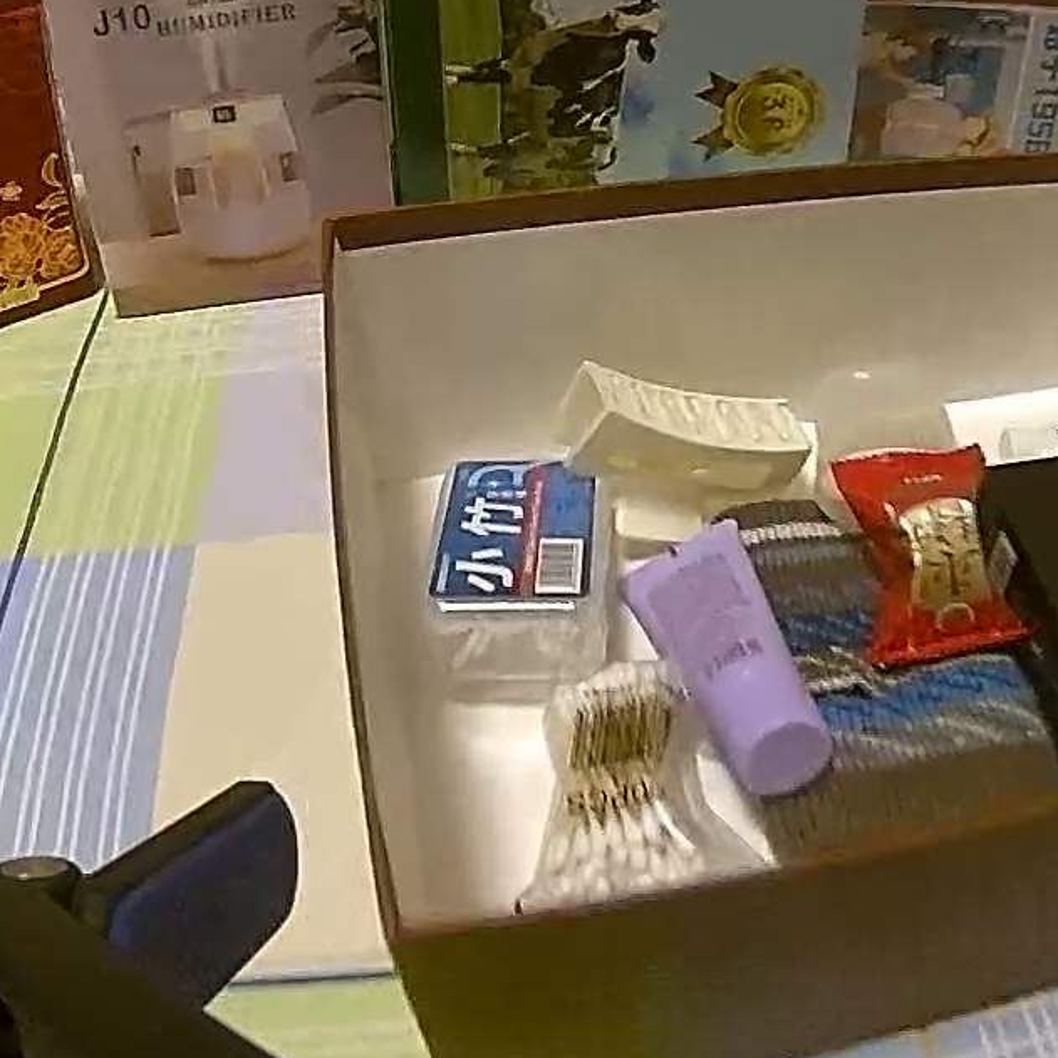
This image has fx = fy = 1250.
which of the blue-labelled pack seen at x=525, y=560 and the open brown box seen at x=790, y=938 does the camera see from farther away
It's the blue-labelled pack.
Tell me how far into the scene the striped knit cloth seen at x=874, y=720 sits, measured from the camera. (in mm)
Estimated at 363 mm.
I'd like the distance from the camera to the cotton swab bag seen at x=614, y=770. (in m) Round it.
0.34 m.
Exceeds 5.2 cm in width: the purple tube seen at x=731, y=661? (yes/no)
no
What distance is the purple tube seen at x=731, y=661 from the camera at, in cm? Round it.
Roughly 35 cm.
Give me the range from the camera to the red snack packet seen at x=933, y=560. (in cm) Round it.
Around 38 cm.
